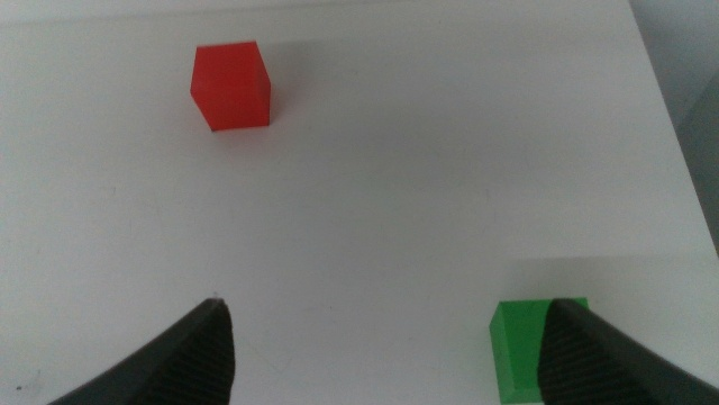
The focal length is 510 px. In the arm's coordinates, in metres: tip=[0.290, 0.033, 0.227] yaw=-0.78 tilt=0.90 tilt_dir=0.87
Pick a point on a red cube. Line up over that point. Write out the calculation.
Red cube: pixel (230, 86)
Spot straight below the gripper: below the image
Offset right in the image ≈ -0.127 m
Offset up in the image ≈ 0.251 m
Image right, in the arm's axes = (cos(yaw), sin(yaw)) = (cos(-0.78), sin(-0.78)) = (0.711, -0.703)
Image up, in the arm's axes = (-sin(yaw), cos(yaw)) = (0.703, 0.711)
Move = offset right * image right + offset up * image up = -0.127 * (0.711, -0.703) + 0.251 * (0.703, 0.711) = (0.086, 0.268) m
Goal = tip + move = (0.290, 0.033) + (0.086, 0.268) = (0.376, 0.301) m
Length of the move = sqrt(0.086^2 + 0.268^2) = 0.281 m
Lined up before the move (within 0.02 m)? 0.281 >= 0.02, so no
